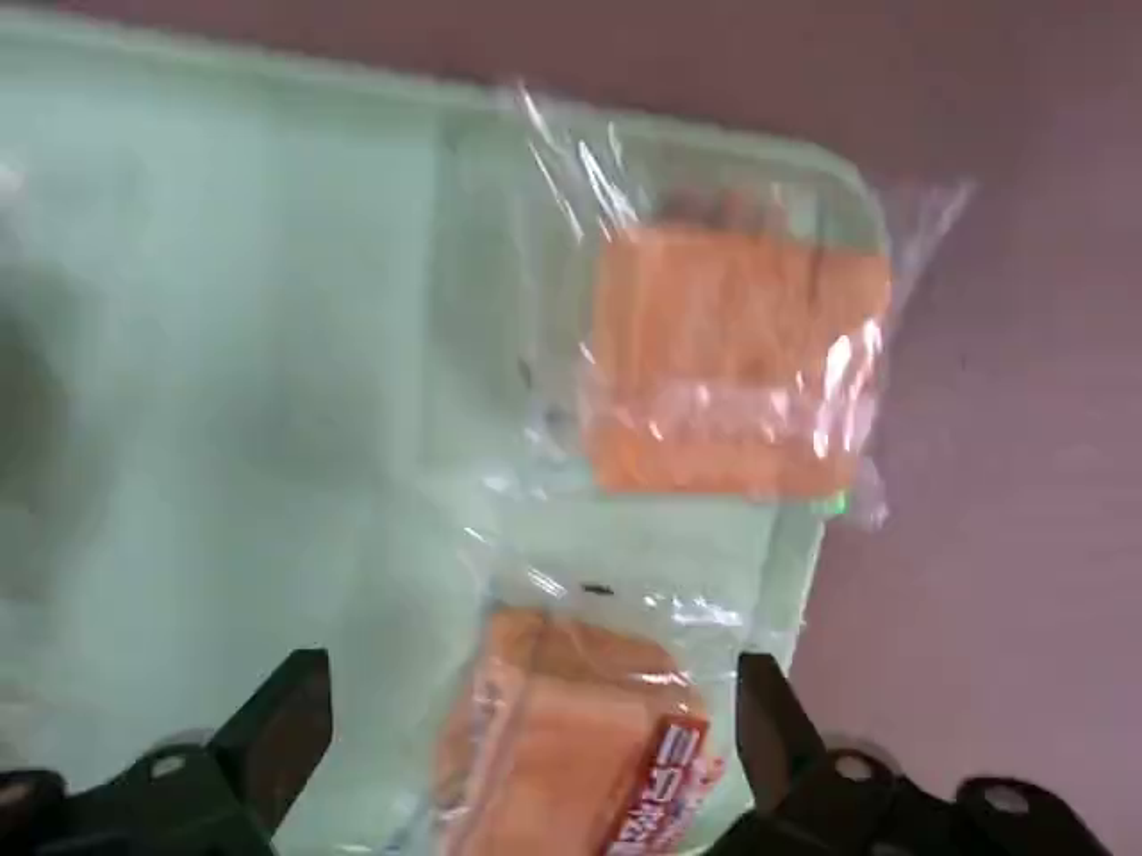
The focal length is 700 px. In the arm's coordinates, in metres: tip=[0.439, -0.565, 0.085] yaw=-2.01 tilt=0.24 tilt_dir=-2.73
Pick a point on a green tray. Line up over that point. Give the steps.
Green tray: at (234, 409)
Going straight down, the gripper lands at: (507, 517)
Error right in the image: about -0.083 m
Error up in the image: about 0.042 m
Image right, in the arm's axes = (cos(yaw), sin(yaw)) = (cos(-2.01), sin(-2.01)) = (-0.425, -0.905)
Image up, in the arm's axes = (-sin(yaw), cos(yaw)) = (0.905, -0.425)
Move = error right * image right + error up * image up = -0.083 * (-0.425, -0.905) + 0.042 * (0.905, -0.425) = (0.073, 0.057) m
Target = tip + move = (0.439, -0.565) + (0.073, 0.057) = (0.512, -0.508) m
Distance to move = sqrt(0.073^2 + 0.057^2) = 0.093 m
Already lined up (within 0.02 m)? 0.093 >= 0.02, so no
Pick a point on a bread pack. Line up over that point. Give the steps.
Bread pack: at (589, 749)
Going straight down, the gripper lands at: (507, 517)
Error right in the image: about 0.022 m
Error up in the image: about -0.072 m
Image right, in the arm's axes = (cos(yaw), sin(yaw)) = (cos(-2.01), sin(-2.01)) = (-0.425, -0.905)
Image up, in the arm's axes = (-sin(yaw), cos(yaw)) = (0.905, -0.425)
Move = error right * image right + error up * image up = 0.022 * (-0.425, -0.905) + (-0.072) * (0.905, -0.425) = (-0.075, 0.011) m
Target = tip + move = (0.439, -0.565) + (-0.075, 0.011) = (0.364, -0.554) m
Distance to move = sqrt((-0.075)^2 + 0.011^2) = 0.076 m
Already lined up (within 0.02 m)? 0.076 >= 0.02, so no
